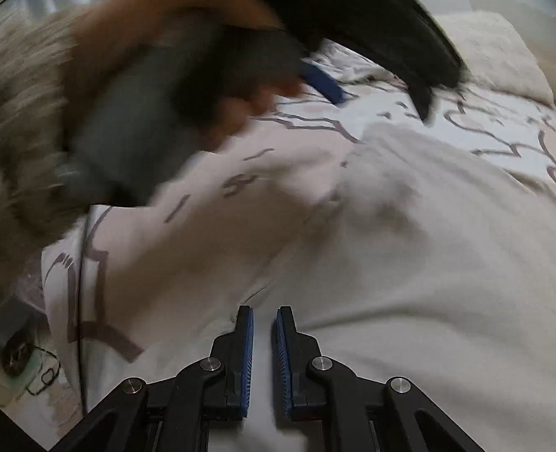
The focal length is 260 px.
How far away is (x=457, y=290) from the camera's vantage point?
0.359 ft

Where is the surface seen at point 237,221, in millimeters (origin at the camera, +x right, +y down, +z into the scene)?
(-29, -4, 184)

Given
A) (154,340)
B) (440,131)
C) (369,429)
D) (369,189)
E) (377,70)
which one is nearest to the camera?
(369,429)

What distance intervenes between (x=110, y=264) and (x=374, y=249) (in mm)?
196

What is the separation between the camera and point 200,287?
0.143 meters

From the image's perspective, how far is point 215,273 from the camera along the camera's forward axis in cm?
15.0

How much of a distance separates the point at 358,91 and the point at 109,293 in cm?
52.8

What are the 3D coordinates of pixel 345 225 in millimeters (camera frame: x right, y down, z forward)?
(44, -1, 163)

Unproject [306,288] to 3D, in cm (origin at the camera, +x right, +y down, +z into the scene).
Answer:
(1.5, 3.2, 12.9)

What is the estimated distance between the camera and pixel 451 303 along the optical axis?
10.5 centimetres

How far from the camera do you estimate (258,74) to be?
0.082m

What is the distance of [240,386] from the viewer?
6.8 cm

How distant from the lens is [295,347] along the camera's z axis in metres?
0.087

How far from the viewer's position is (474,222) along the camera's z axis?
14.7cm

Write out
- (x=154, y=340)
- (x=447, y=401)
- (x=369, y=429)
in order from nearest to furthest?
(x=369, y=429)
(x=447, y=401)
(x=154, y=340)

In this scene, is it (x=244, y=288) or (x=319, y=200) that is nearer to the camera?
(x=244, y=288)

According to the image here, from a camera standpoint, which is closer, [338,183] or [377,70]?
[338,183]

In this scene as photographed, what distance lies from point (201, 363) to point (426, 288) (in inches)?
4.44

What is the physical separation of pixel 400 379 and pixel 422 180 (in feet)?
0.569

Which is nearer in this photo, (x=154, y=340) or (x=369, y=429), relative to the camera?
(x=369, y=429)

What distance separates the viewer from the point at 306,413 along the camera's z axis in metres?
0.062

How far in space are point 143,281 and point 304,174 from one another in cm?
15.6

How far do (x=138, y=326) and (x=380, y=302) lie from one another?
13.6 cm
